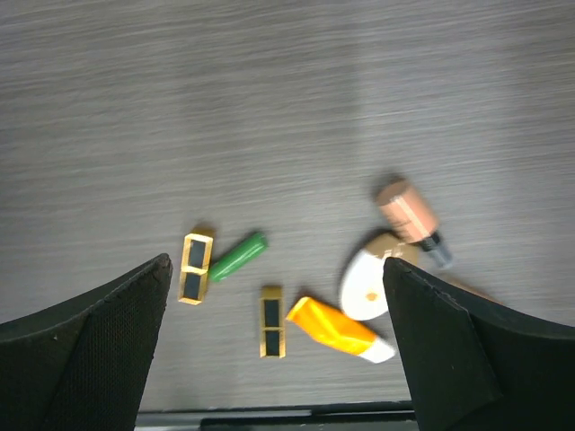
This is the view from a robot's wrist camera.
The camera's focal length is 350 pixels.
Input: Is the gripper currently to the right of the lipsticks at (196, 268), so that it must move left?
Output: yes
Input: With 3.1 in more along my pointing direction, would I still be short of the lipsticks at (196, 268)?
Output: yes
